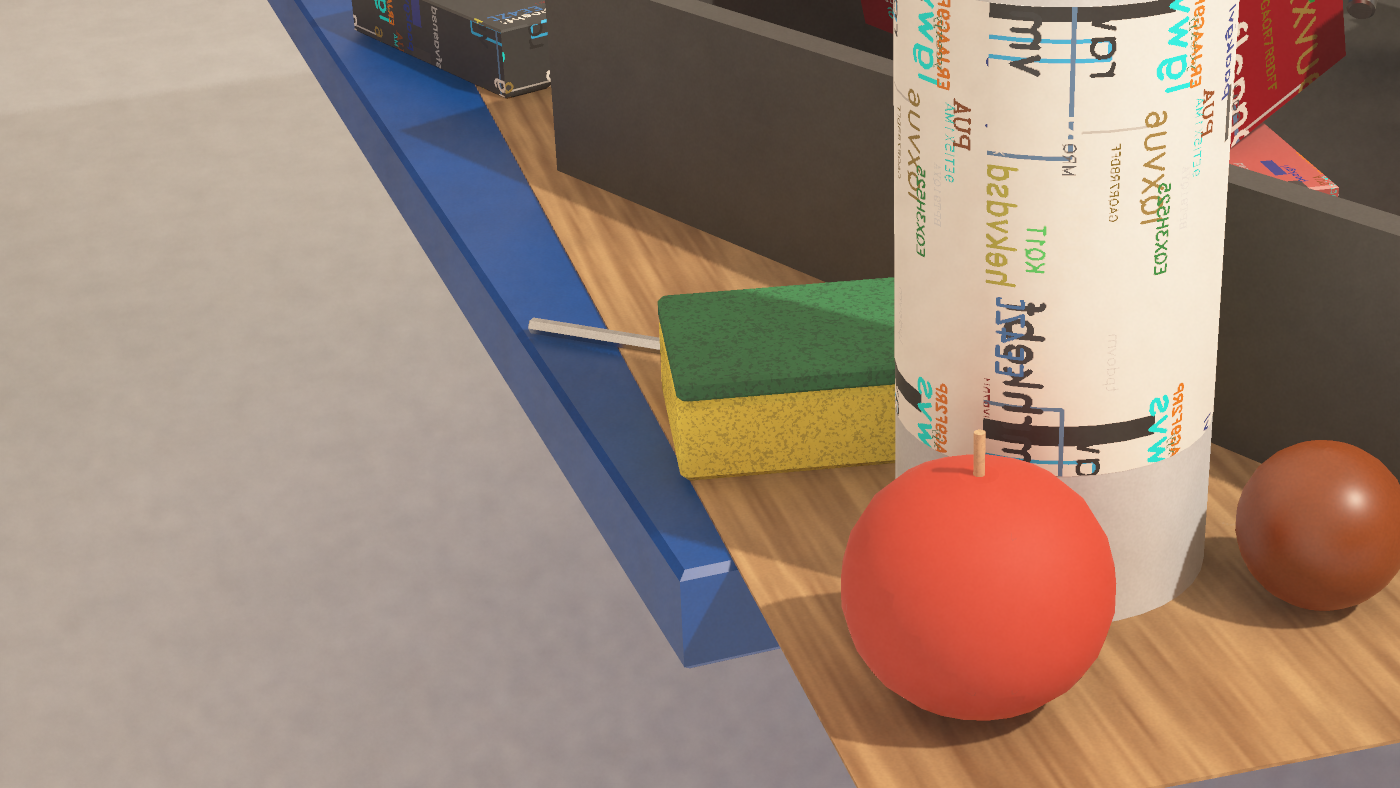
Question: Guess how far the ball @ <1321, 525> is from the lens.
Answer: 52.5 cm

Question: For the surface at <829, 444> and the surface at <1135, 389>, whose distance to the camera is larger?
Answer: The surface at <829, 444>

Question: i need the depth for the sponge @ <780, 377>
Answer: 60.7 cm

